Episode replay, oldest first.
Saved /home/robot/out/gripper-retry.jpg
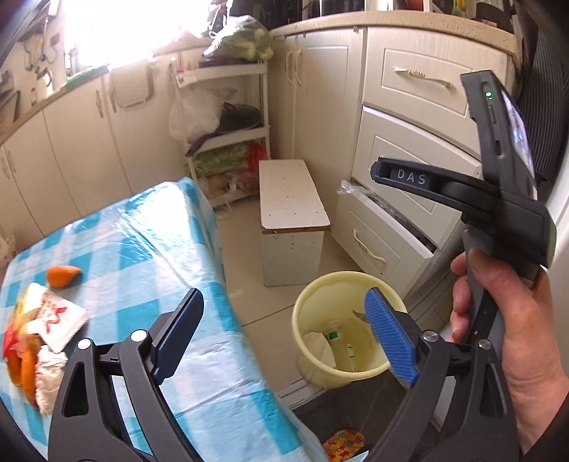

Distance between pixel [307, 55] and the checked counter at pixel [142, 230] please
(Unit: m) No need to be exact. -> Approximately 0.70 m.
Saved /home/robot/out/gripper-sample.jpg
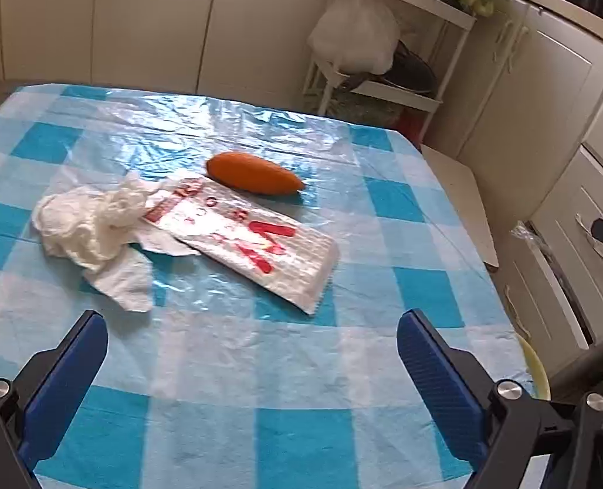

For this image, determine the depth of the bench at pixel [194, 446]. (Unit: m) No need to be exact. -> Approximately 0.15 m.
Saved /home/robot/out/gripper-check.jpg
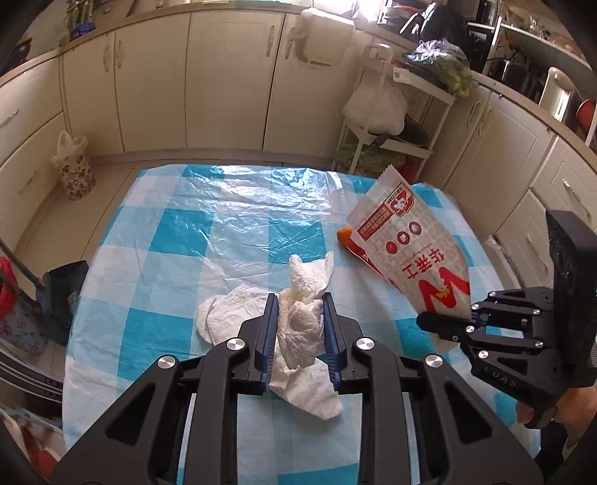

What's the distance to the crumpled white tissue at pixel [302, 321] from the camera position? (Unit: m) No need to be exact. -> Approximately 0.10 m.
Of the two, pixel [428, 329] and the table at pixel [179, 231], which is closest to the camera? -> Pixel [428, 329].
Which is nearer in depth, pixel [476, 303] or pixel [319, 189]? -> Pixel [476, 303].
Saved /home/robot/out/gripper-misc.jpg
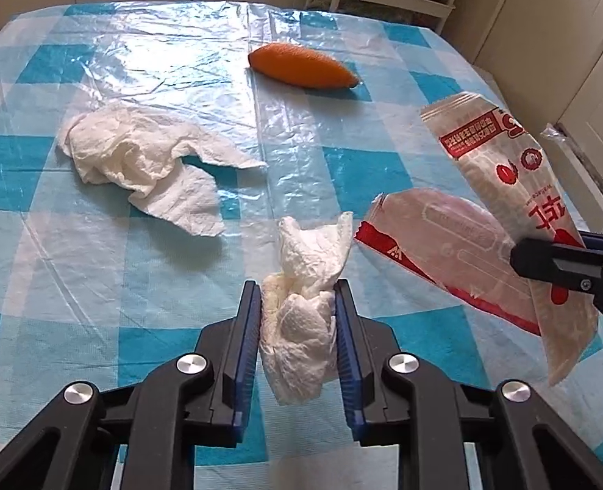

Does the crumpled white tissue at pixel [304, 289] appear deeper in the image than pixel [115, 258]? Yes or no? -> No.
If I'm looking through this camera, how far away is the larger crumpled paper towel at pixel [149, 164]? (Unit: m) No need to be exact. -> Approximately 0.18 m.
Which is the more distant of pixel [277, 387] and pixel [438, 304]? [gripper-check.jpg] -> Pixel [438, 304].
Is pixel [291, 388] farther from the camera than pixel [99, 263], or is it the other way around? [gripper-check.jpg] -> Pixel [99, 263].
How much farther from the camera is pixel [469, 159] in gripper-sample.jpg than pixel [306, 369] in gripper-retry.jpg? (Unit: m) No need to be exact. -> 0.53 m.
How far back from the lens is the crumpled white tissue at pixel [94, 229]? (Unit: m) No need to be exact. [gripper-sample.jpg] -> Approximately 0.20 m.
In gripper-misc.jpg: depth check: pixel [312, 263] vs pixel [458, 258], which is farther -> Pixel [458, 258].
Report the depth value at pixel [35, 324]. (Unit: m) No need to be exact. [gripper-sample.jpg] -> Approximately 0.16 m.
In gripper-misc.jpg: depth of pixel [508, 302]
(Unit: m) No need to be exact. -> Approximately 0.16 m.
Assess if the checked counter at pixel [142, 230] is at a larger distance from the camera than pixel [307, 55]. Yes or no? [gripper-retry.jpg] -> No.
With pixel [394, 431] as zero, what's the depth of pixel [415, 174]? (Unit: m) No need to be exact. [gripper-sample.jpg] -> Approximately 0.20 m.
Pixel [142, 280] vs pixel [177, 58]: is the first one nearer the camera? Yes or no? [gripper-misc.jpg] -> Yes.
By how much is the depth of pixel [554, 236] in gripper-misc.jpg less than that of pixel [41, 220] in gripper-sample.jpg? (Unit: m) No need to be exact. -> 0.06 m.
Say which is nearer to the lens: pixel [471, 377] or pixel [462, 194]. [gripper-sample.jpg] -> Pixel [471, 377].
